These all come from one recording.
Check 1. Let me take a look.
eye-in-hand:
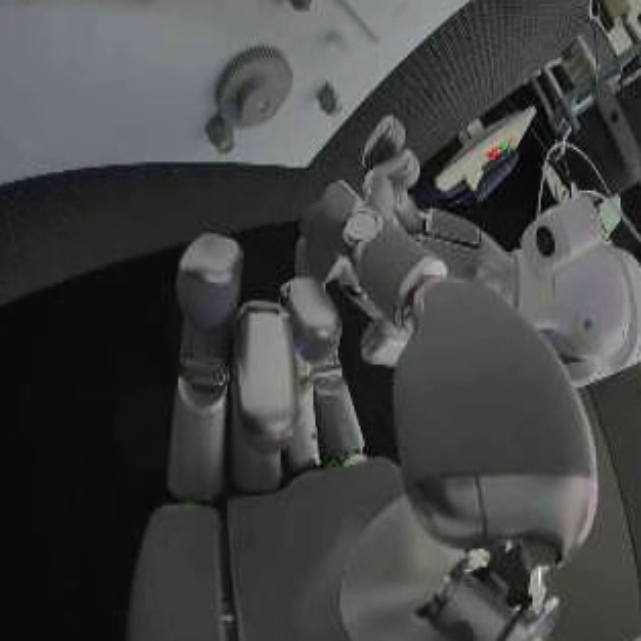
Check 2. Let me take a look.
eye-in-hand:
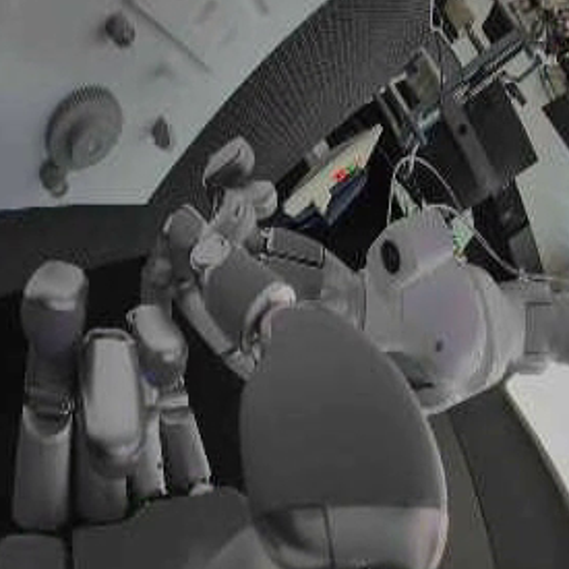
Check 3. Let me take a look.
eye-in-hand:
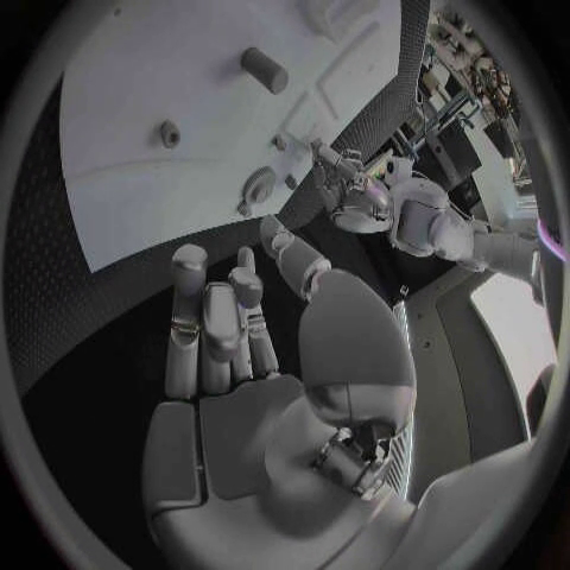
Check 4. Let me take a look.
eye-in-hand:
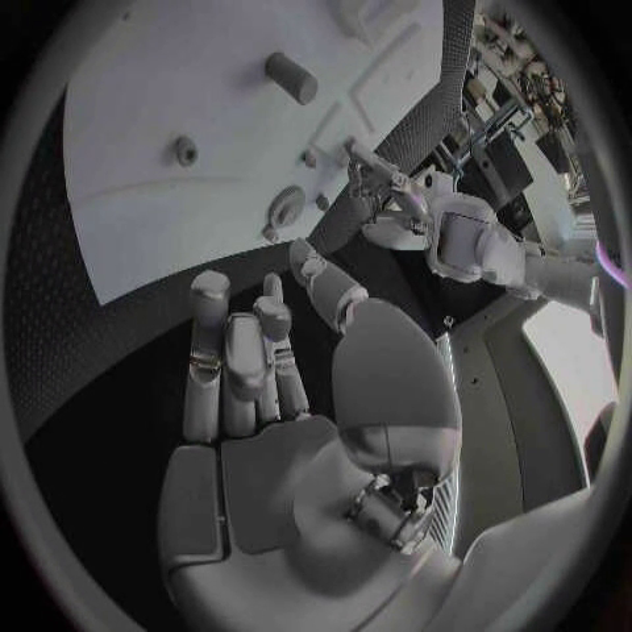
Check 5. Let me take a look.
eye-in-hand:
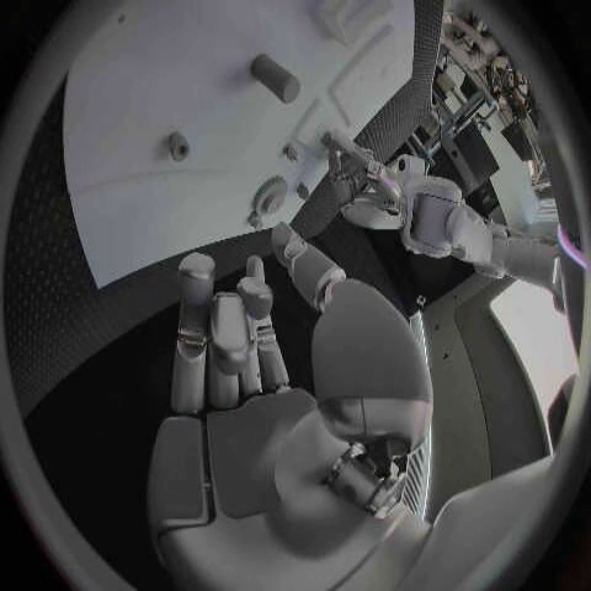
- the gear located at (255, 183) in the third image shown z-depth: 8.4 inches
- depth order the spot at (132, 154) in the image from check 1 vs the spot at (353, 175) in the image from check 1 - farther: the spot at (353, 175) in the image from check 1
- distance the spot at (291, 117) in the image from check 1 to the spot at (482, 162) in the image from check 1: 60.0 inches
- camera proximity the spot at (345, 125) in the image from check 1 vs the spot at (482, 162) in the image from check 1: the spot at (345, 125) in the image from check 1
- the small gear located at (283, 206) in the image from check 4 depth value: 8.5 inches
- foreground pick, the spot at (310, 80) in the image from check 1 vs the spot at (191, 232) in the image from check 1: the spot at (310, 80) in the image from check 1
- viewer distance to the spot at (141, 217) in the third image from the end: 4.8 inches
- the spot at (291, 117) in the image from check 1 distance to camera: 9.5 inches
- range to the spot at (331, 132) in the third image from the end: 9.2 inches
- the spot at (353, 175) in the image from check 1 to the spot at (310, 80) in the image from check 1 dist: 10.2 inches
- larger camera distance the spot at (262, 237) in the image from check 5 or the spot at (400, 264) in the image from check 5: the spot at (400, 264) in the image from check 5
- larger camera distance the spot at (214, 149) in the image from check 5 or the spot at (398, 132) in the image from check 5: the spot at (398, 132) in the image from check 5
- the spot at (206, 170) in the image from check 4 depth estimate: 4.1 inches
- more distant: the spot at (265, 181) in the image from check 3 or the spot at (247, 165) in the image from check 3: the spot at (265, 181) in the image from check 3
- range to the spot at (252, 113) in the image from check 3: 4.7 inches
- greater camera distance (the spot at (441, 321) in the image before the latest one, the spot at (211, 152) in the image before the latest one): the spot at (441, 321) in the image before the latest one
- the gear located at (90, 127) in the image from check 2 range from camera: 6.0 inches
